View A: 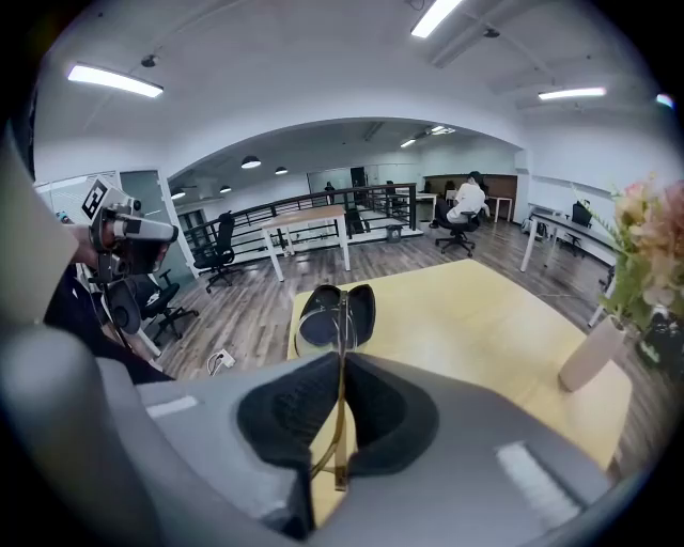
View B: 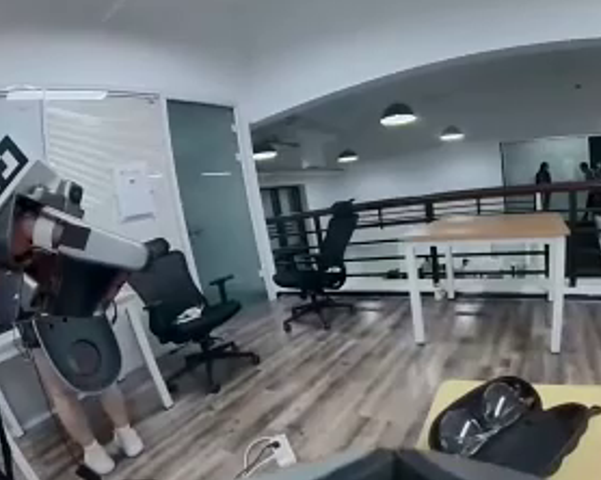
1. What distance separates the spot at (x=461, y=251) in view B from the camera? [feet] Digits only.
10.4
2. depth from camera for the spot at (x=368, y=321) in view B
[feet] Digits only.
9.0
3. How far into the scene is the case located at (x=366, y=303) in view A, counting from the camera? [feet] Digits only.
1.1
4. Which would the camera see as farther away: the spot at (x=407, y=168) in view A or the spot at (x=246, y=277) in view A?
spot at (x=407, y=168) in view A
